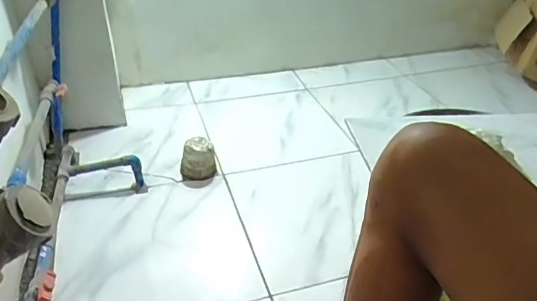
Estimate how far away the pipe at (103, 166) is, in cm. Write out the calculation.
Endpoints: (63, 198), (147, 188)
True size ≈ 19.9 cm
Size in pixels = √((147 − 63)² + (198 − 188)²) = 85 px
Focal length ≈ 450 px
Depth = focal length × true size / size in pixels = 450 × 19.9 / 85 = 105.4 cm
